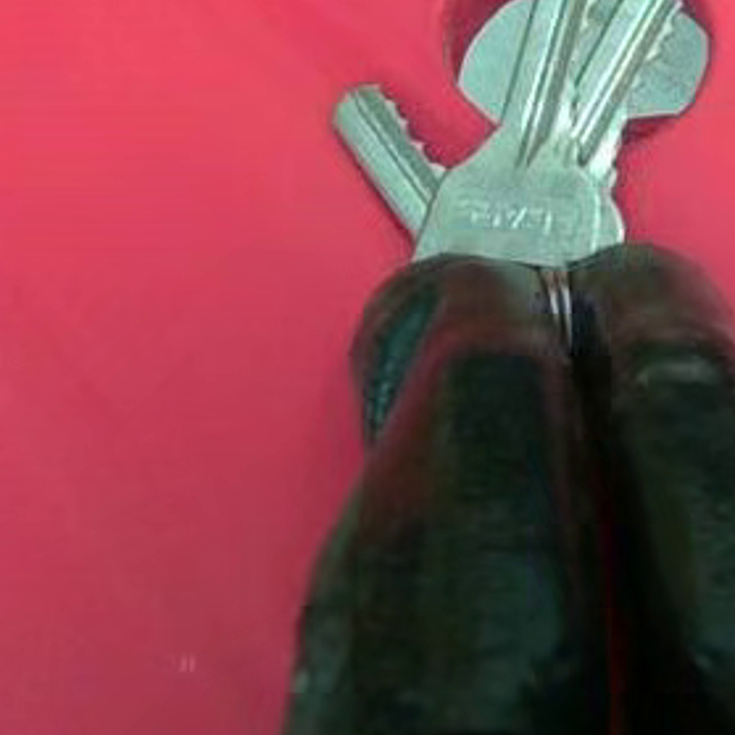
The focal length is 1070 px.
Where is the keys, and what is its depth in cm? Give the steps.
Pixel: (544, 127)
Edges: (400, 221), (701, 32)
Size in the image = sqrt((701 - 400)**2 + (221 - 32)**2) = 355 px
Actual size ~ 3.9 cm
Depth = focal length * actual size / size in the image = 1070 * 3.9 / 355 = 11.8 cm
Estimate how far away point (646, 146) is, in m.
0.115
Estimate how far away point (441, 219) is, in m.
0.110
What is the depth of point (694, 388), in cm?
6.9
